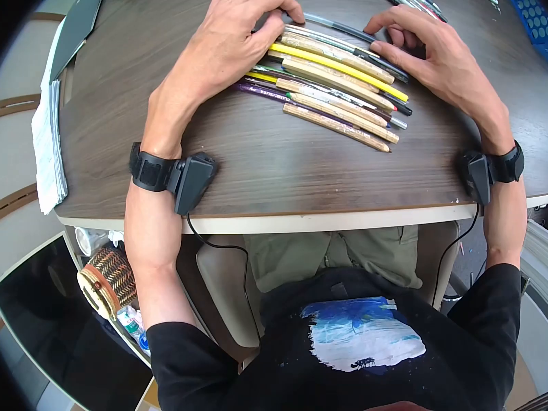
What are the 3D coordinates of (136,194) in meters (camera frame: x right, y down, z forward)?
(-0.152, -0.013, 0.197)

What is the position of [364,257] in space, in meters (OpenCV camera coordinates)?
(0.173, 0.100, 0.372)

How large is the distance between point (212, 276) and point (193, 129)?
1.096ft

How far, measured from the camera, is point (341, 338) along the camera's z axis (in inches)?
8.97

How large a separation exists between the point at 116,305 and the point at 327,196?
57.2 cm

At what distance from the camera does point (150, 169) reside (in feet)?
0.585

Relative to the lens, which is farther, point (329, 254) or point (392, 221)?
point (329, 254)

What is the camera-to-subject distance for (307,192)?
0.226 m

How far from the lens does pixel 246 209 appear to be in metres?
0.245

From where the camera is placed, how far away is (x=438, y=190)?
196 mm

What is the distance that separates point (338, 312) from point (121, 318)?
0.759 metres

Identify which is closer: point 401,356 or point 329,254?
point 401,356

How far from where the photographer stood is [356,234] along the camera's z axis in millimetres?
385

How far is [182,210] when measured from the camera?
22.2 centimetres

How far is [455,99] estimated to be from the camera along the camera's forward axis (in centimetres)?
12.4

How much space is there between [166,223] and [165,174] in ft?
0.200

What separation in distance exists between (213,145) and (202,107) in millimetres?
49

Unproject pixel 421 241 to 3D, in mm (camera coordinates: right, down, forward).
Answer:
(321, 77, 372)

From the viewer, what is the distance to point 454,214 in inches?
8.20

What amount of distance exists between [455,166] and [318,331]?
0.278 metres
